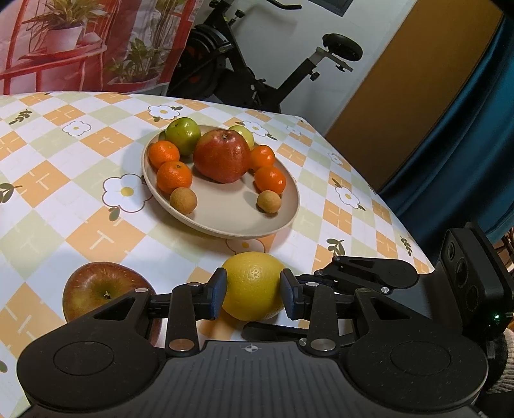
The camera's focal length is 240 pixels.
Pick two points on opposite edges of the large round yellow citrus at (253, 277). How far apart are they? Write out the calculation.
Real size: about 4.9 cm
Endpoints: (253, 251), (253, 321)
Size in pixels = 321 - 251 = 70 px
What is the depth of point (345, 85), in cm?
118.0
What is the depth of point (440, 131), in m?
0.64
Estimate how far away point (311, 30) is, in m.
1.04
